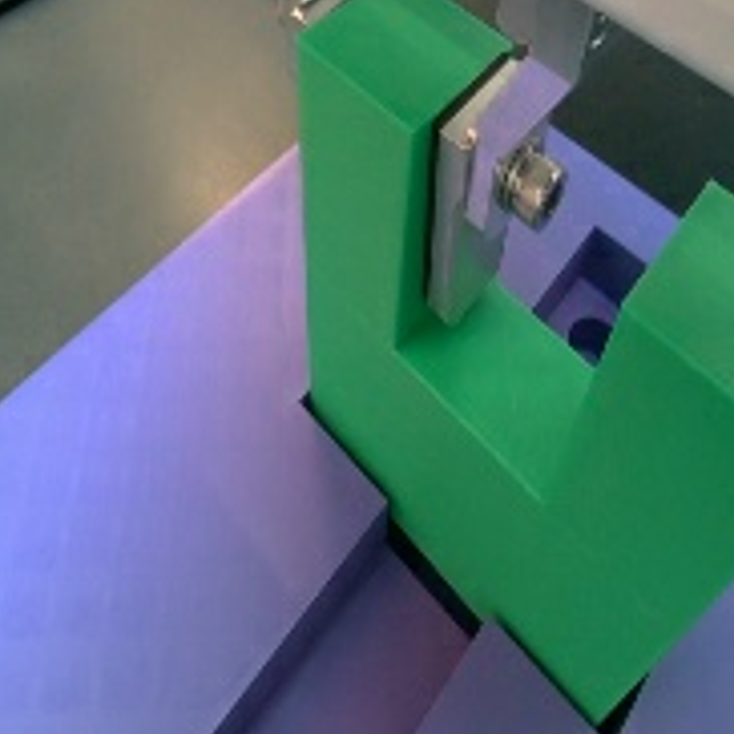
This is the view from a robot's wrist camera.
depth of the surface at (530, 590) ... 14.6 cm
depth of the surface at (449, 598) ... 18.8 cm
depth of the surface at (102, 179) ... 29.8 cm
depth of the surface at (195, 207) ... 29.2 cm
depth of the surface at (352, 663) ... 17.2 cm
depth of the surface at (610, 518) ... 11.5 cm
